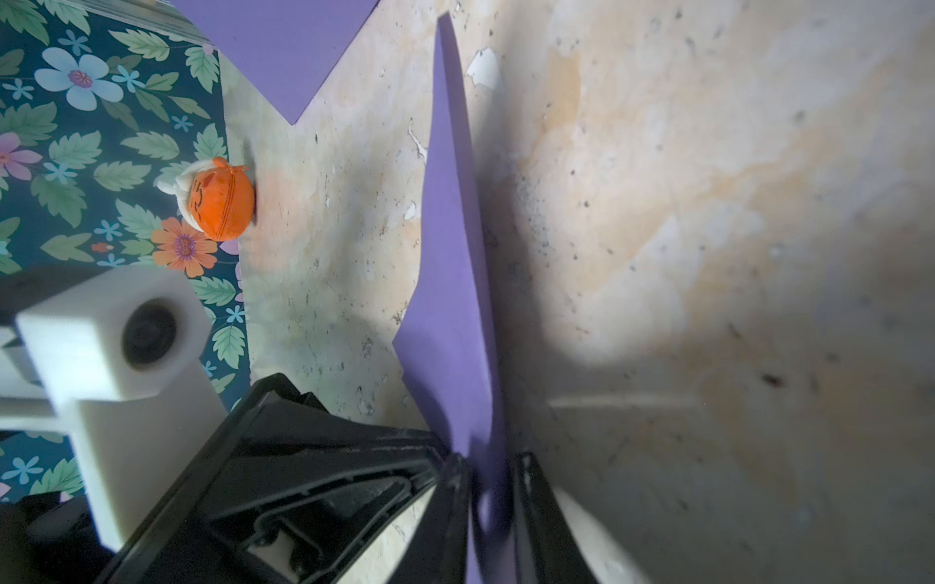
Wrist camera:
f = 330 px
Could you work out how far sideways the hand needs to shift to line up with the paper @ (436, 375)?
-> Left by 17 mm.
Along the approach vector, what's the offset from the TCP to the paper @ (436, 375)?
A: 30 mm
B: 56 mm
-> A
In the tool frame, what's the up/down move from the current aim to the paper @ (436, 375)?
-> Up by 7 mm.
